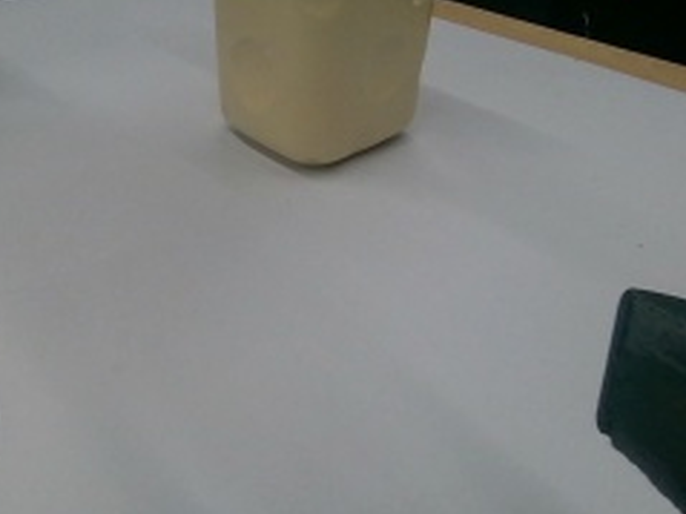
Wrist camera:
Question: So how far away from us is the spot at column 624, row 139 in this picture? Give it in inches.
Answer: Somewhere near 13.6 in.

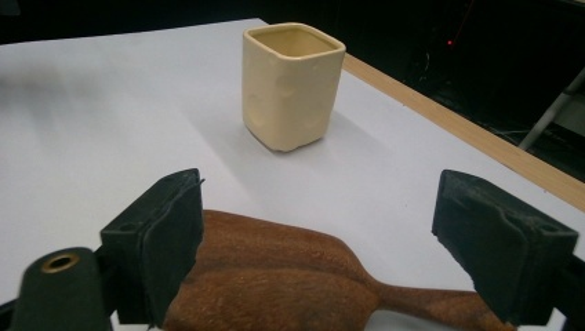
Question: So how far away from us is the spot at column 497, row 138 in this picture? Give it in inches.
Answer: Somewhere near 17.2 in.

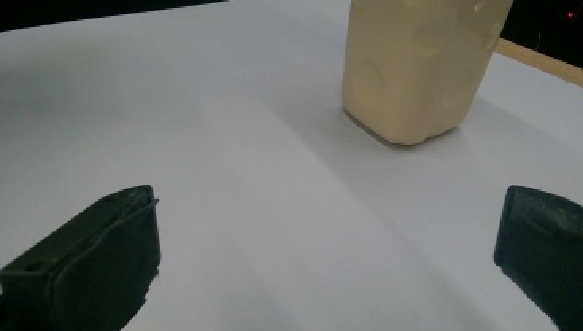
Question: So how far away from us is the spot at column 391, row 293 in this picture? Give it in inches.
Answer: Somewhere near 6.7 in.

